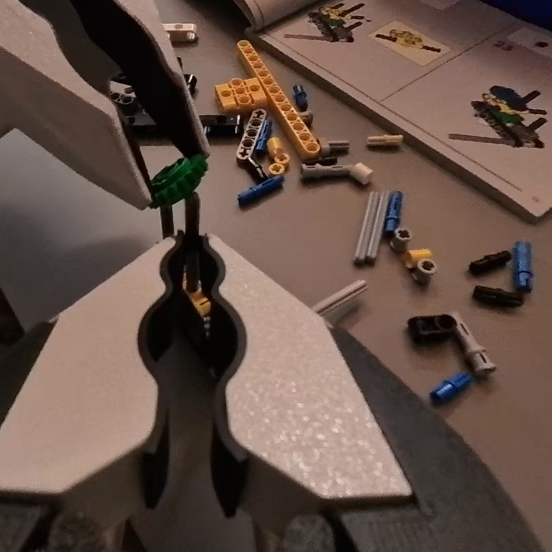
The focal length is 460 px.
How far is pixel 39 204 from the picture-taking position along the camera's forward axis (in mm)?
208

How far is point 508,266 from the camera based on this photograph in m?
0.207

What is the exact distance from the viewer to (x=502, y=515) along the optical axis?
0.223 feet

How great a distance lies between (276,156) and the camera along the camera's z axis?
0.756ft

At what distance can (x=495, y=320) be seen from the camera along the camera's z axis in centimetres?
19.3

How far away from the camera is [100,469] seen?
6.3cm

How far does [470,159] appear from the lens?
0.773ft

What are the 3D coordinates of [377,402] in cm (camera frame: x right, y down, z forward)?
(1.6, 2.1, 8.2)

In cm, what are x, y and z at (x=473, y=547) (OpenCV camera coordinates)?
(2.4, 3.4, 6.4)

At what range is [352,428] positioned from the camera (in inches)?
3.00

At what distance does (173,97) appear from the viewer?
0.131 metres
